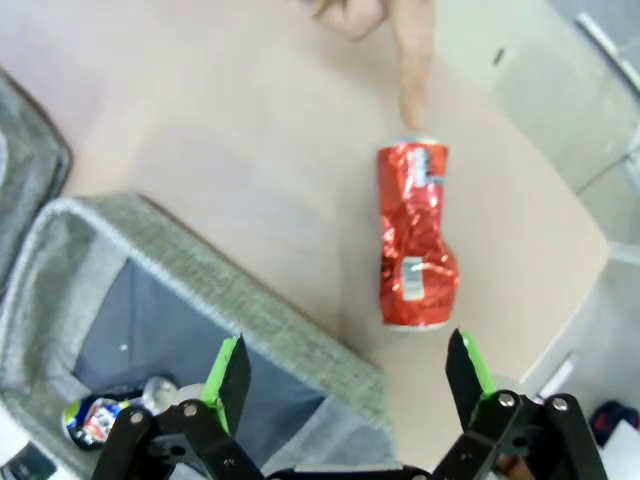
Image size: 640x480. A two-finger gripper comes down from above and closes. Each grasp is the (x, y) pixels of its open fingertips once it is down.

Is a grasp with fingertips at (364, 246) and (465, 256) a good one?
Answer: Yes

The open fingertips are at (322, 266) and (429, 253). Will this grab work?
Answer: No

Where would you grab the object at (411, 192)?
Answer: [[359, 229], [462, 240]]

